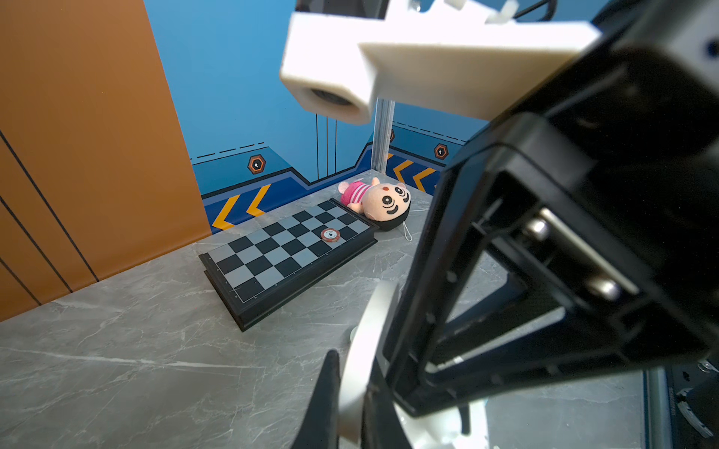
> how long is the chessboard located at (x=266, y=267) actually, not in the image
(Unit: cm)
Roughly 31.3 centimeters.
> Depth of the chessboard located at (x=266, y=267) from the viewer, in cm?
It's 43.7 centimeters away.
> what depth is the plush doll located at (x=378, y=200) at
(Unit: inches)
About 22.3 inches.
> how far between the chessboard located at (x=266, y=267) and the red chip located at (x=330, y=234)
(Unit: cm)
My estimate is 14.2 centimeters.
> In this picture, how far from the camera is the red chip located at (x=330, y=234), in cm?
Maybe 51.8 centimeters.
